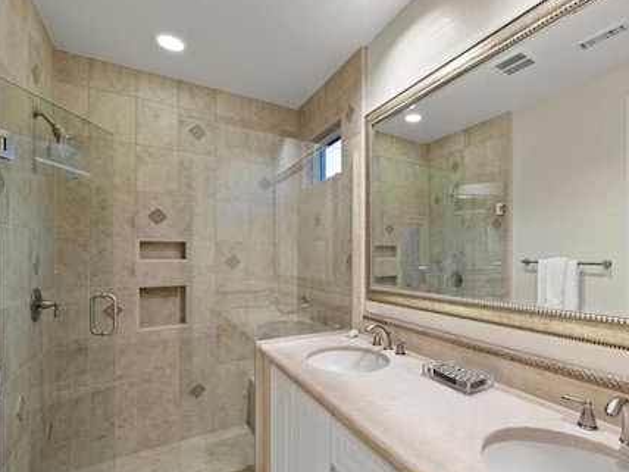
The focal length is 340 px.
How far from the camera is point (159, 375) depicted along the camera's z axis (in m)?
2.39

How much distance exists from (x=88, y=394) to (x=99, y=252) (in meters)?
0.85

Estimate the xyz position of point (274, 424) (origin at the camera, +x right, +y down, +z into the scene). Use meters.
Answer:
(-0.17, 0.88, 1.56)

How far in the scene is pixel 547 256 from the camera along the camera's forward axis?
97cm

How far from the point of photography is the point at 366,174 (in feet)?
6.35

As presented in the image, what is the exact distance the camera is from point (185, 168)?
2202mm

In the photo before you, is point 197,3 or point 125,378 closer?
point 197,3

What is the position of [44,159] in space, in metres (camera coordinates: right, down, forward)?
(-1.26, -0.35, 1.92)

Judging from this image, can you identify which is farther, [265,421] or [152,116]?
[152,116]

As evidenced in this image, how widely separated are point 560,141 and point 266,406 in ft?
5.63

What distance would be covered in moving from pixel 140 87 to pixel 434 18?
1.97m

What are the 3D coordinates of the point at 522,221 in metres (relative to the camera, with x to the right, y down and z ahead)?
(0.73, -0.05, 1.07)

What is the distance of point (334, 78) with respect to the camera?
2376mm

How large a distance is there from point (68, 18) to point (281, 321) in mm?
1968

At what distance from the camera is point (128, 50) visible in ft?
7.71

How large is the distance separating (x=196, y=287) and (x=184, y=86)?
146 centimetres

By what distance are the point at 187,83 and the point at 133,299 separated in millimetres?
1538

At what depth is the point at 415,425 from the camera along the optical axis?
31.8 inches

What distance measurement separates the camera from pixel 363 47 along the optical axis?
2.05m

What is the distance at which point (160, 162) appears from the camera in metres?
2.51

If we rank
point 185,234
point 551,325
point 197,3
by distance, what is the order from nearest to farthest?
point 551,325, point 197,3, point 185,234

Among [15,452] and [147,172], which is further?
[147,172]

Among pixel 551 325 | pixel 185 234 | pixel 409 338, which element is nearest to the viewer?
pixel 551 325
